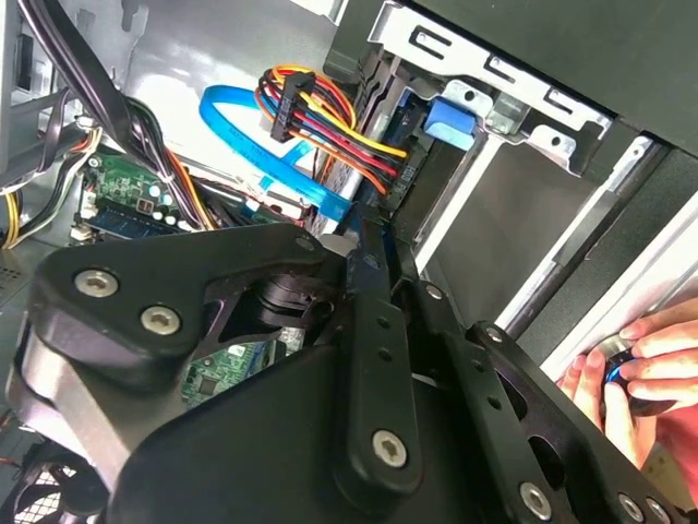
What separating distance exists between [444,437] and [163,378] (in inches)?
1.96

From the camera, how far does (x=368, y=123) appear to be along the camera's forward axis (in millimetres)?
194

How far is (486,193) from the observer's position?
27.4 centimetres

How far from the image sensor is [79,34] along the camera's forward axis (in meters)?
0.16

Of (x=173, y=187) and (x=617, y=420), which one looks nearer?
(x=173, y=187)

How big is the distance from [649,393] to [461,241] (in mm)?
230

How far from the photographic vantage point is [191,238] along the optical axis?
0.09 meters

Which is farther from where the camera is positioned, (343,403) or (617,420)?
(617,420)

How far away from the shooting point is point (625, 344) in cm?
39.2

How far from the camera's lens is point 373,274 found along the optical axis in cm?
11.3

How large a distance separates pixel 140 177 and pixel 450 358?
276 mm

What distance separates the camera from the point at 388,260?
14.2 cm

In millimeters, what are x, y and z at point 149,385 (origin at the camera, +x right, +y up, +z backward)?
(-30, -19, -67)

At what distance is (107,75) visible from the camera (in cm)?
17.1

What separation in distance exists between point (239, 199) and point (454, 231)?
14.6 centimetres

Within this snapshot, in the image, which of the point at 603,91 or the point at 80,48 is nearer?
the point at 603,91

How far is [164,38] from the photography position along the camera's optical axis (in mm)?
270

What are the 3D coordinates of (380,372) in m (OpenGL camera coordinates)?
(0.006, -0.020, -0.076)

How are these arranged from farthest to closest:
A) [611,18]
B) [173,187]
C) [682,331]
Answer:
[682,331] > [173,187] > [611,18]

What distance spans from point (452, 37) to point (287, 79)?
5.7 cm

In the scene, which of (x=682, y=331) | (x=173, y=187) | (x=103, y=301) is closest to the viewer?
(x=103, y=301)

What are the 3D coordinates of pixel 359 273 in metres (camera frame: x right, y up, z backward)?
(0.003, -0.003, -0.110)

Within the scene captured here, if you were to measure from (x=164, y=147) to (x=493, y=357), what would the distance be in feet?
0.68
